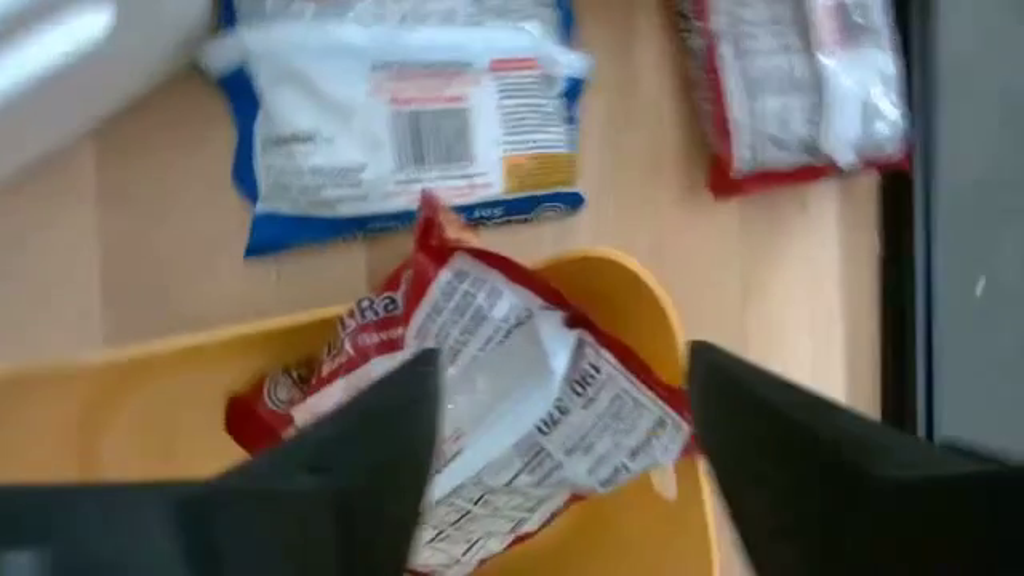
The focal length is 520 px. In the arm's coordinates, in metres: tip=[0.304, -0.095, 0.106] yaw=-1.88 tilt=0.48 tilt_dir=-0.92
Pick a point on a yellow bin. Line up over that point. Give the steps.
Yellow bin: pixel (112, 416)
Where the gripper would land: (526, 363)
Error right in the picture: about -0.122 m
Error up in the picture: about -0.025 m
Picture right, in the arm's axes = (cos(yaw), sin(yaw)) = (cos(-1.88), sin(-1.88)) = (-0.304, -0.953)
Picture up, in the arm's axes = (-sin(yaw), cos(yaw)) = (0.953, -0.304)
Move = error right * picture right + error up * picture up = -0.122 * (-0.304, -0.953) + (-0.025) * (0.953, -0.304) = (0.013, 0.124) m
New position = tip + move = (0.304, -0.095) + (0.013, 0.124) = (0.317, 0.029) m
Distance to move = sqrt(0.013^2 + 0.124^2) = 0.125 m
Lined up before moving (within 0.02 m)? 0.125 >= 0.02, so no
